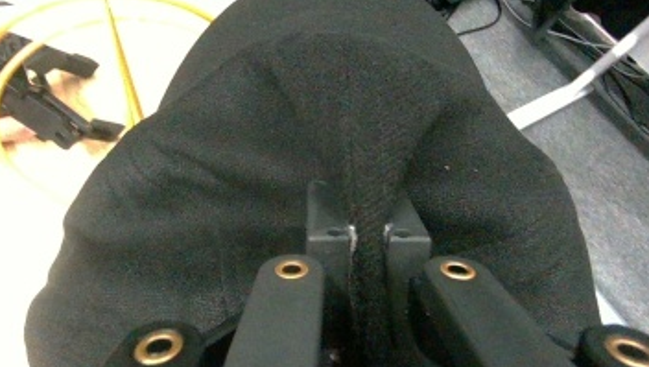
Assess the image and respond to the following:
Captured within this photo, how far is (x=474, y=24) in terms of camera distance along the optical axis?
5.482ft

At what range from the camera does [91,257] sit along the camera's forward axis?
0.380ft

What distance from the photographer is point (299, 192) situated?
4.65 inches

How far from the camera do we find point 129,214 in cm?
11.9

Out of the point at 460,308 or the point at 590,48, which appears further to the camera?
the point at 590,48

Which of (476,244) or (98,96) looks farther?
(98,96)

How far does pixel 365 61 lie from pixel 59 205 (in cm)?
39.9

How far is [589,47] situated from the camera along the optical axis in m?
1.704

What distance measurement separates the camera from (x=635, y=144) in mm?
1568

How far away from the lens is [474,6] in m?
1.728

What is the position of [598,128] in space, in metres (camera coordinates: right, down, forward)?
(1.044, -0.211, 1.560)

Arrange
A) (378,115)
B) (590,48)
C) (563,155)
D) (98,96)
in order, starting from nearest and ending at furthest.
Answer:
(378,115) < (98,96) < (563,155) < (590,48)

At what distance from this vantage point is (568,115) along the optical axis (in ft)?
5.097

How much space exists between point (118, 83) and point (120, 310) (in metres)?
0.427

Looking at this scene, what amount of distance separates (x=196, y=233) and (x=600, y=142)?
1.770 meters

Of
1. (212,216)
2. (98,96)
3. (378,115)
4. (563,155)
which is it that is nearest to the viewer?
(378,115)

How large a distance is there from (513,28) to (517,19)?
2.89 inches

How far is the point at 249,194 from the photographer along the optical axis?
0.122m

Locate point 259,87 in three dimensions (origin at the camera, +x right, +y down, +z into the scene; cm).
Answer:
(-2.0, -2.9, 12.1)

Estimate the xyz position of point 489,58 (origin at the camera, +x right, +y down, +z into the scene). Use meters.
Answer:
(0.647, -0.492, 1.600)

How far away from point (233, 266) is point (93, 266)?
0.137 feet

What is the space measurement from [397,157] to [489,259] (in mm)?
41

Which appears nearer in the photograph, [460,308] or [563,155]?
[460,308]
